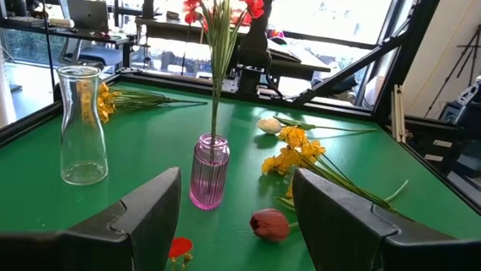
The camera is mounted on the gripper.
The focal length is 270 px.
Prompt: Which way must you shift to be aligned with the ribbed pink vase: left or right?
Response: left

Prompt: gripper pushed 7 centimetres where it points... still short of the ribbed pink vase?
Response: yes

